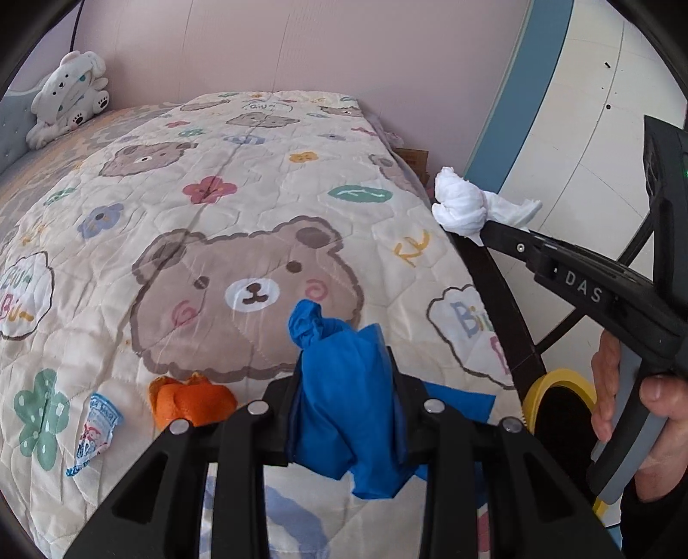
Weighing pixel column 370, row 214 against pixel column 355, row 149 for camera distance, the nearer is pixel column 370, row 214.
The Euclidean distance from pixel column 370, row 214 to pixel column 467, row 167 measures 143.1 cm.
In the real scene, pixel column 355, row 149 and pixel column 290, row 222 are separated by 37.0 cm, point to point.
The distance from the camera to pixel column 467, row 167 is 138.6 cm.
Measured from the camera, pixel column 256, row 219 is 29.8 cm away.
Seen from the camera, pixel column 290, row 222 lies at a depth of 30.3 cm.
